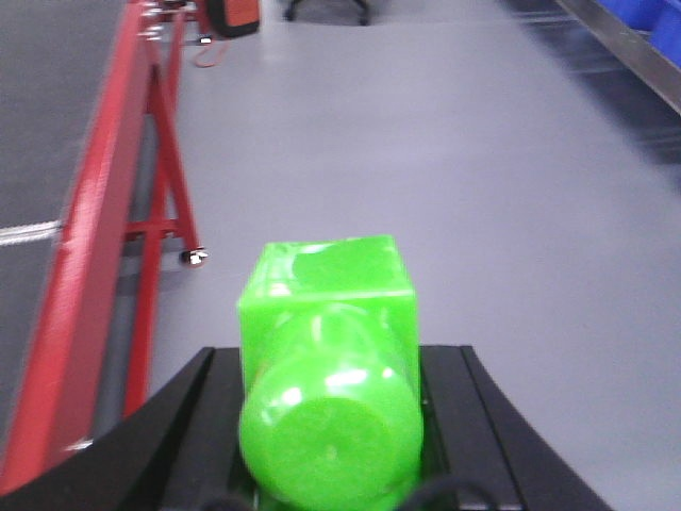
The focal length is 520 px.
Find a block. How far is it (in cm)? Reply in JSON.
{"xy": [328, 309], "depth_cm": 9.8}
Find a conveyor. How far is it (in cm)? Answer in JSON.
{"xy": [43, 106], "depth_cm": 76.3}
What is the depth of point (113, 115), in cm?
78.3
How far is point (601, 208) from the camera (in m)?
1.762
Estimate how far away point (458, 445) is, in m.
0.084
